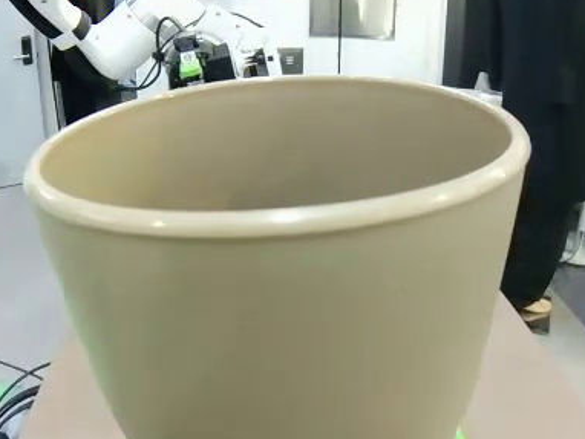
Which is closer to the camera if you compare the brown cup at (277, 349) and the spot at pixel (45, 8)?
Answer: The brown cup at (277, 349), I think.
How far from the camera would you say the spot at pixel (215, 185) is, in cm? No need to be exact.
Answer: Roughly 12 cm from the viewpoint.
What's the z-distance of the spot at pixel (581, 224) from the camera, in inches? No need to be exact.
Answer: Maybe 105 in.
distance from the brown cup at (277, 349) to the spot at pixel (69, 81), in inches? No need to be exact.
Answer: The distance is about 151 in.
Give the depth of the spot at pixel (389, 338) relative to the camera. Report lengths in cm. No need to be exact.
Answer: Roughly 6 cm from the viewpoint.
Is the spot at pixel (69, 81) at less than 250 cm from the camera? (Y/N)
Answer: N
